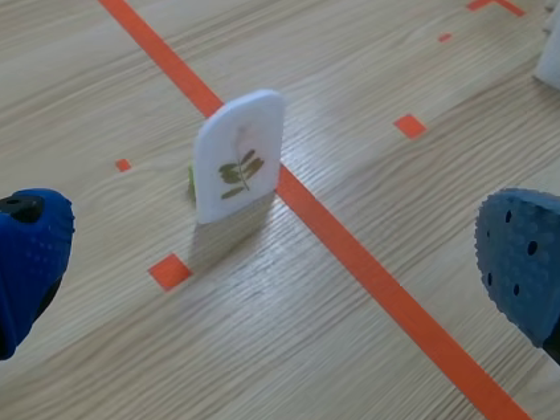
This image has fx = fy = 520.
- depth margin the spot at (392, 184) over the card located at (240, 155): 7.2 cm
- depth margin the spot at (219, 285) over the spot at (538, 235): 22.1 cm
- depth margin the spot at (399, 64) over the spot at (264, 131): 14.6 cm
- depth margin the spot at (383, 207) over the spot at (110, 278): 5.1 cm
